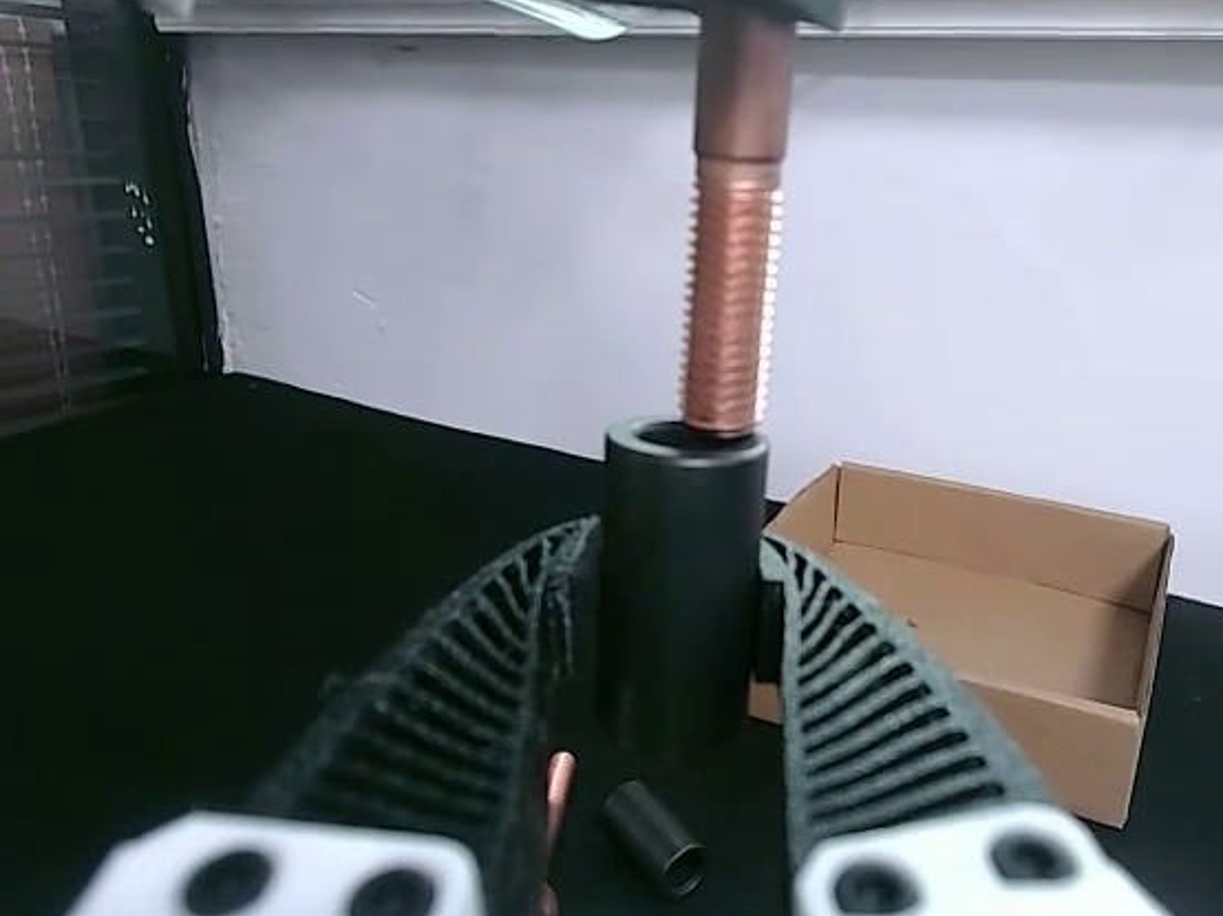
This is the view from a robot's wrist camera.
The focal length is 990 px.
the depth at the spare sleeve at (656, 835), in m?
0.300m

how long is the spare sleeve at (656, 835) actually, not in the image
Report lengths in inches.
1.5in

